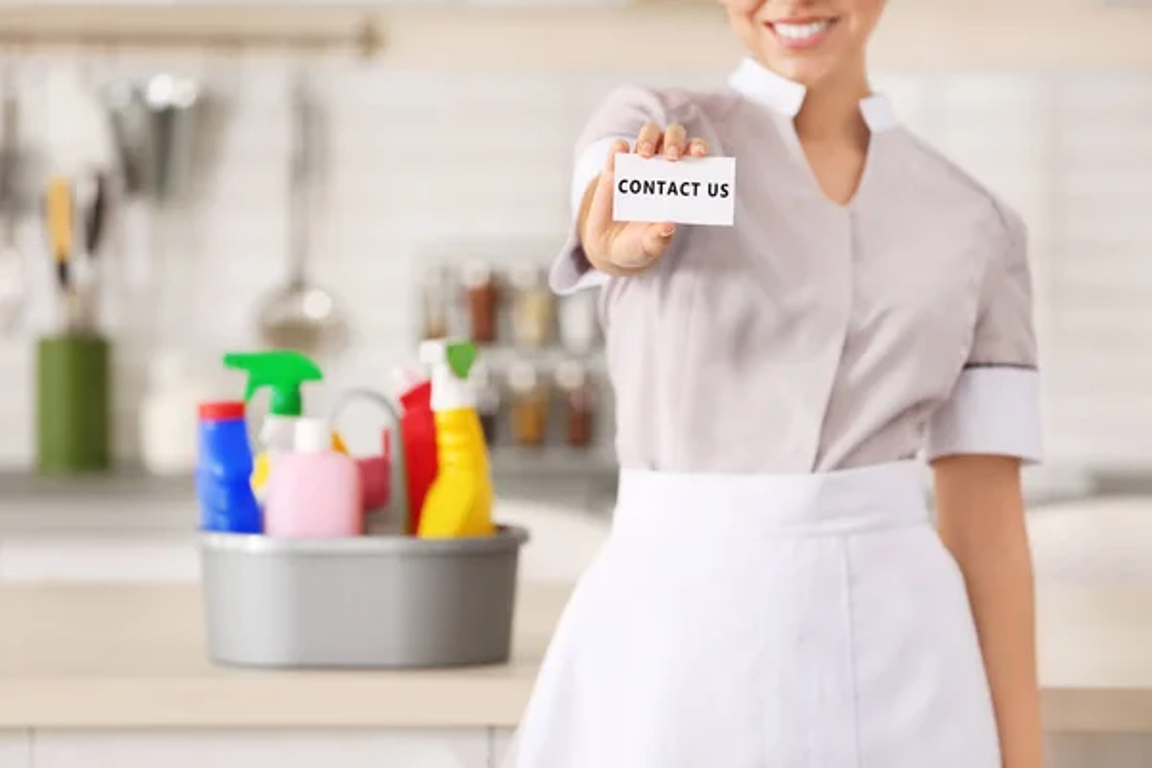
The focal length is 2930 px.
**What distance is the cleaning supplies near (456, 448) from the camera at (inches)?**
122.4 inches.

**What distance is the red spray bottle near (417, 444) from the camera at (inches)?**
124.5 inches.

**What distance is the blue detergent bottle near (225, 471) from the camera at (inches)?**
121.6 inches.

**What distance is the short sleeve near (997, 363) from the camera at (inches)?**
114.0 inches.

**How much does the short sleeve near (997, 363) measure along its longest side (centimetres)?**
Probably 23.6 centimetres.

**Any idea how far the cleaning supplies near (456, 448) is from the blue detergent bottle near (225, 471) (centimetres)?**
Estimated: 24.4 centimetres.

